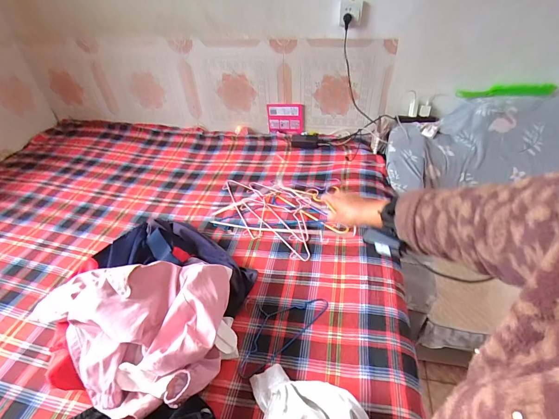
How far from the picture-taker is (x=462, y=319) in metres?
1.028

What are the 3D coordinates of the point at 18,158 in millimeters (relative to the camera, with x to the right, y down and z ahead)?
(-1263, -248, 1490)

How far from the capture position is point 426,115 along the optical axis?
1374mm

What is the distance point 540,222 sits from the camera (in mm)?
264

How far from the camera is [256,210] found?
1.137 metres

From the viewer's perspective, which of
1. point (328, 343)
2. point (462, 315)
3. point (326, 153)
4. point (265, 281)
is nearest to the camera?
point (328, 343)

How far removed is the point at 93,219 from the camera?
3.760 ft

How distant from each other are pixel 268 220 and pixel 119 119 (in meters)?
1.191

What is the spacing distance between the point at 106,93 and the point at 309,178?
119.7 cm

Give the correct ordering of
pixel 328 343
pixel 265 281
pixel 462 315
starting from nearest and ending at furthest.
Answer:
pixel 328 343 < pixel 265 281 < pixel 462 315

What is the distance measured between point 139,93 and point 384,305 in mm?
1521

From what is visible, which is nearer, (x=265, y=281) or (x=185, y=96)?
(x=265, y=281)

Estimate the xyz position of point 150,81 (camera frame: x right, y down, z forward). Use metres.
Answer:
(-0.631, -0.627, 1.510)

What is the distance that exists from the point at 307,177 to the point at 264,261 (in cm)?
47.2

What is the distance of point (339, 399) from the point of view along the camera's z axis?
23.57 inches

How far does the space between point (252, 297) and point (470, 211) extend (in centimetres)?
62.7

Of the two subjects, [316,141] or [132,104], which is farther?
[132,104]

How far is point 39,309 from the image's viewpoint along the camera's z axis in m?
0.732

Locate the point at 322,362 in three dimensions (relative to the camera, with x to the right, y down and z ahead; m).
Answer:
(0.101, 0.357, 0.716)

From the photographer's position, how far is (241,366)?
721mm

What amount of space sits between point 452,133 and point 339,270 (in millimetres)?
816

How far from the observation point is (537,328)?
0.708ft

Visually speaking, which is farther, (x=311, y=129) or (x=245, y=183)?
(x=311, y=129)
